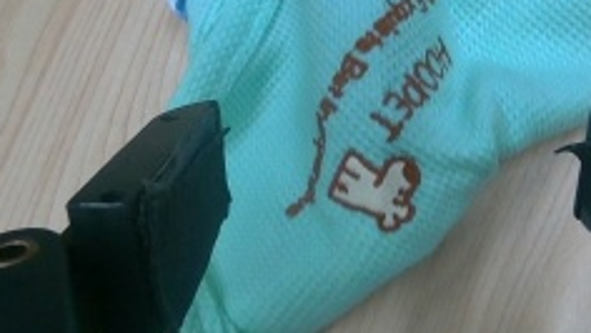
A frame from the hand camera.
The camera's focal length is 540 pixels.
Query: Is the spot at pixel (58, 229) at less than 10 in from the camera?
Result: yes
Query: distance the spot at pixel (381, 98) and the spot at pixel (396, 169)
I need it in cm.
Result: Straight line: 1.9 cm.
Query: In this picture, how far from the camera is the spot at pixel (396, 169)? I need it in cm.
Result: Roughly 14.0 cm from the viewpoint.
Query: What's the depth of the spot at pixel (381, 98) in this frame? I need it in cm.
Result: Around 14.0 cm.
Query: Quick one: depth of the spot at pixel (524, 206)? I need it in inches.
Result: 6.4 in.
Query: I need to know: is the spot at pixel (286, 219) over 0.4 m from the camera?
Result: no
